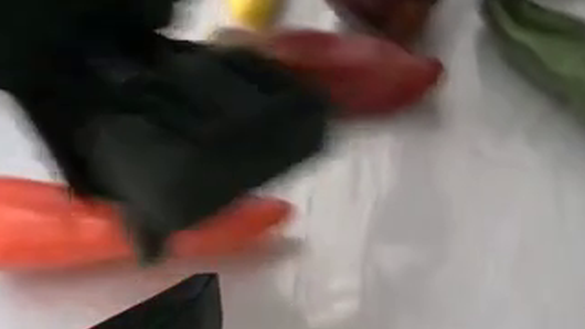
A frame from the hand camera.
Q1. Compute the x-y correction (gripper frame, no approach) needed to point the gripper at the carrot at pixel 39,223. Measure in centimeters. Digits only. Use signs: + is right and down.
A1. [-14.2, 3.8]

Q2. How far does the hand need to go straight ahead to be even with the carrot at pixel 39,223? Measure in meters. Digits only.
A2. 0.130

